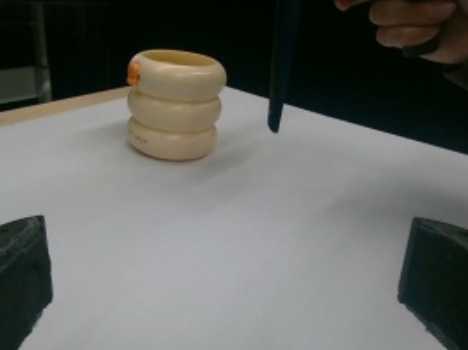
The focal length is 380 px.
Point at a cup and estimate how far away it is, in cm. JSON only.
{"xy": [177, 78], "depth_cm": 35.7}
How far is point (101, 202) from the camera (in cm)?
32.4
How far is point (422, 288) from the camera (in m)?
0.086
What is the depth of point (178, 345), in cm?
21.1
